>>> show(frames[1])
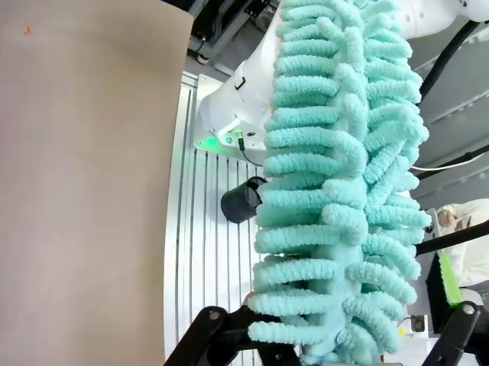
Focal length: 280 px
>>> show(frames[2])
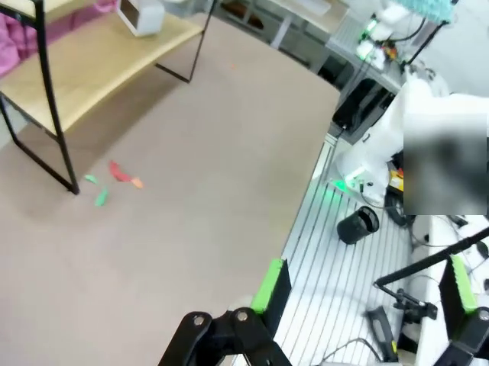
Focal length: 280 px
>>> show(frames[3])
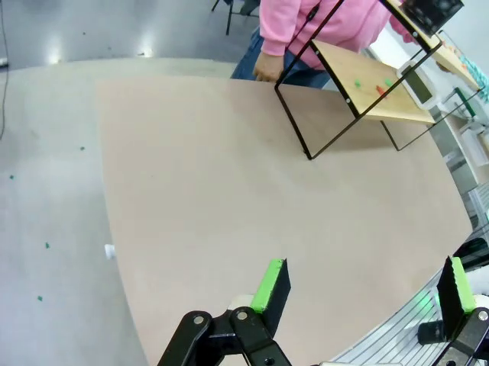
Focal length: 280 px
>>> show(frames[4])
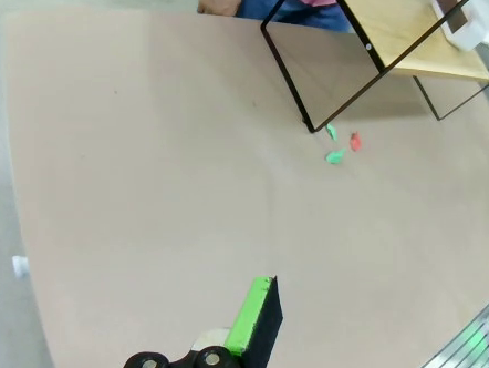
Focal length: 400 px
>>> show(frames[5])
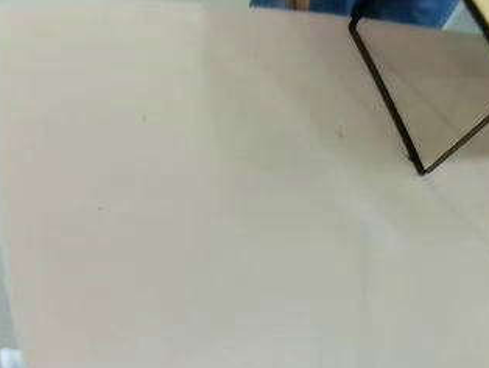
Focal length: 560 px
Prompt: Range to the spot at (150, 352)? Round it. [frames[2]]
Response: 36 cm, roughly.

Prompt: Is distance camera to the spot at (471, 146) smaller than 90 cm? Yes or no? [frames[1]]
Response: no

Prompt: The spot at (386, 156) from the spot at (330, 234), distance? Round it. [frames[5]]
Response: My estimate is 13 cm.

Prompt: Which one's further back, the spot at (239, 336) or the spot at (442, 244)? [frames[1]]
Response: the spot at (442, 244)

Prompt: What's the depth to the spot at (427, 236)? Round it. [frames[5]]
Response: The spot at (427, 236) sits about 55 cm away.

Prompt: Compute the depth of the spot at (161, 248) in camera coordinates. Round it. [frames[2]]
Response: Roughly 46 cm from the viewpoint.

